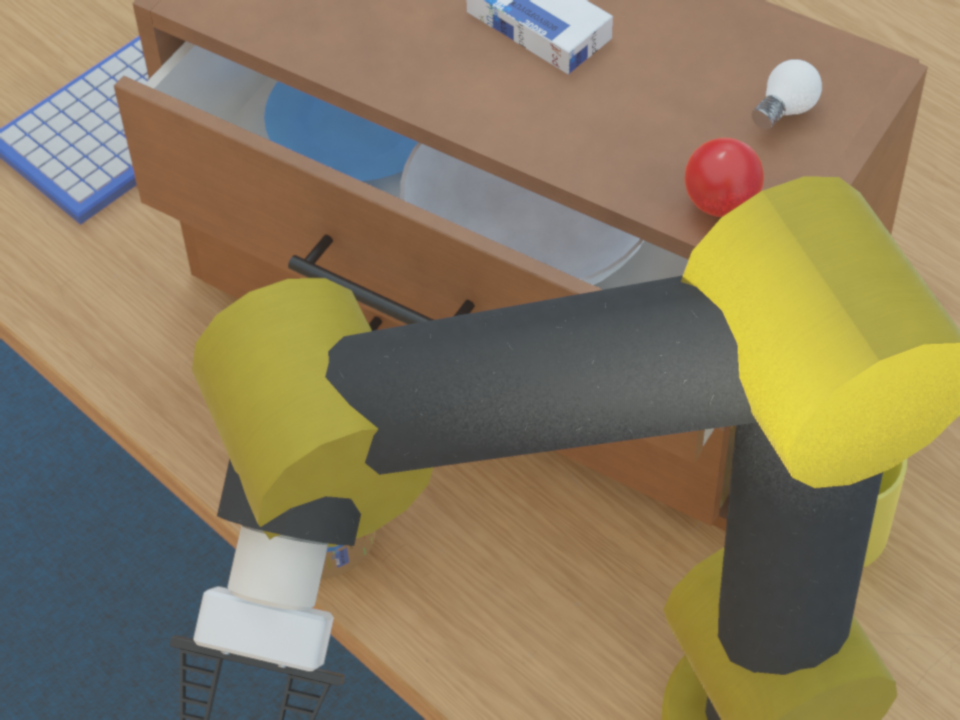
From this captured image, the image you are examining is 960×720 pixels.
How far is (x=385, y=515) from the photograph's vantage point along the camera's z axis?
3.924 ft

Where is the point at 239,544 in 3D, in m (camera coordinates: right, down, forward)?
(-0.140, 0.108, 1.180)

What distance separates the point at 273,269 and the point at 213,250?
0.06 m

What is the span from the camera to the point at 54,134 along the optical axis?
1.76 meters

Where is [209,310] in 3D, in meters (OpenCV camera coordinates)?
(-0.221, -0.041, 1.658)

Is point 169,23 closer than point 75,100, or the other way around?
point 169,23

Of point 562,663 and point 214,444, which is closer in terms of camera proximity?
point 562,663

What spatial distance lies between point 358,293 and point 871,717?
0.44 meters

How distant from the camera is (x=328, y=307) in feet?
3.87

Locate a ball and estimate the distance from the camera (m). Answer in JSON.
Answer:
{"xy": [723, 176], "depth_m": 1.267}

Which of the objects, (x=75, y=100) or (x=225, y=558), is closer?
(x=75, y=100)

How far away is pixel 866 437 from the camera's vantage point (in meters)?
1.01

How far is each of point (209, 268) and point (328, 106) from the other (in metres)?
0.17

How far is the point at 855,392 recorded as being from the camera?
3.199ft

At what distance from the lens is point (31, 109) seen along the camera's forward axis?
70.02 inches

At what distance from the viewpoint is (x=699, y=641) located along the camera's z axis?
1.30 meters

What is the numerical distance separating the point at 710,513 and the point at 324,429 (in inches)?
17.96

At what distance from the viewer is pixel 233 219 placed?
145.8 cm
